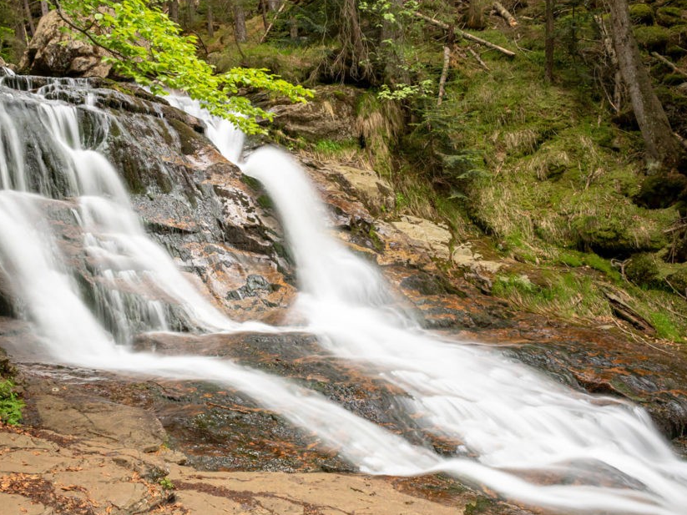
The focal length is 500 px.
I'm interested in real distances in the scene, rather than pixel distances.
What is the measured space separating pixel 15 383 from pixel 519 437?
16.3ft

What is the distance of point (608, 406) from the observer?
621 centimetres

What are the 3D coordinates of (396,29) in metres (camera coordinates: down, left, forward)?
(-6.26, -1.45, 13.77)

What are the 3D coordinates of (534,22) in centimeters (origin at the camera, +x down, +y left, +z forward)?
(-850, -688, 1836)

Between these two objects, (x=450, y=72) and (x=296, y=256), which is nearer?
(x=296, y=256)

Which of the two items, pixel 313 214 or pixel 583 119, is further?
pixel 583 119

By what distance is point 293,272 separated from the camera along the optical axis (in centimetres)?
921

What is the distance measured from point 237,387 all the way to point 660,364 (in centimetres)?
622

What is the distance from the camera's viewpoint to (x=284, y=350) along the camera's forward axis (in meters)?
6.43

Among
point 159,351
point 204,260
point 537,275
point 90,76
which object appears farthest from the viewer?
point 90,76

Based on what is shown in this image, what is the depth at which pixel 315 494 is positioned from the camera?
11.1ft

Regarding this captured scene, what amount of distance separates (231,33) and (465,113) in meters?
12.5

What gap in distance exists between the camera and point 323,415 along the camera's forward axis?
4950mm

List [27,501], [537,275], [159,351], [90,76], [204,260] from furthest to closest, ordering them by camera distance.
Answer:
1. [90,76]
2. [537,275]
3. [204,260]
4. [159,351]
5. [27,501]

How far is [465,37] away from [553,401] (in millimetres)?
14300

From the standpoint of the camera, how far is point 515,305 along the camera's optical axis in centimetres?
1000

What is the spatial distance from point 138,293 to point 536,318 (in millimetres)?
6963

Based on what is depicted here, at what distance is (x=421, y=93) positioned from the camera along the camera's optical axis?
43.7 ft

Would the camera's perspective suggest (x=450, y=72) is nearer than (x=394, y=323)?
No

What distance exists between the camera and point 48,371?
5.02 metres

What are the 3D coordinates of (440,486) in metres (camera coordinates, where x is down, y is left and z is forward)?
(1.84, -0.78, 4.07)

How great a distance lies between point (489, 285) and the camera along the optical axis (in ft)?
34.1

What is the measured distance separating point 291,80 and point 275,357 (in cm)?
945
